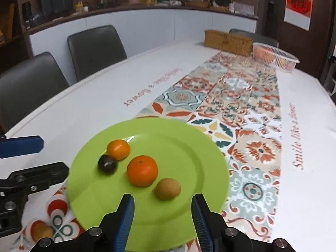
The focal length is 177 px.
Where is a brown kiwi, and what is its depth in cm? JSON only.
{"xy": [167, 189], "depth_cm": 20.0}
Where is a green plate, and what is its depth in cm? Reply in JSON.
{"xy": [189, 148], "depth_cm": 26.4}
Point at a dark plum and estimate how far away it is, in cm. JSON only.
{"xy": [107, 165], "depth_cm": 22.8}
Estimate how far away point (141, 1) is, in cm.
133.0
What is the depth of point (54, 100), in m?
0.417
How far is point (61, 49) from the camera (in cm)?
75.8
